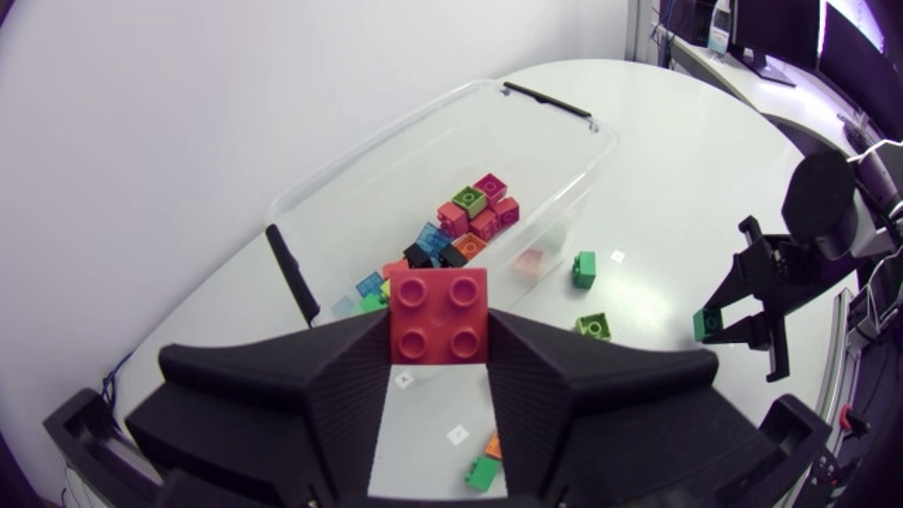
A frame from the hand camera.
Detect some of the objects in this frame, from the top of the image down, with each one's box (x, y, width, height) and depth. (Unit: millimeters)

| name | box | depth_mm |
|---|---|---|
| clear plastic bin | [268, 80, 349, 243] | 325 |
| pink toy brick | [474, 174, 33, 32] | 398 |
| pink toy brick | [492, 198, 27, 31] | 392 |
| pink toy brick | [437, 202, 31, 36] | 367 |
| pink toy brick | [470, 209, 29, 34] | 386 |
| blue toy brick | [416, 223, 36, 35] | 387 |
| orange toy brick | [454, 233, 31, 28] | 382 |
| pink toy brick | [389, 268, 99, 96] | 99 |
| blue toy brick | [356, 272, 28, 26] | 362 |
| lime green toy brick | [358, 294, 29, 19] | 344 |

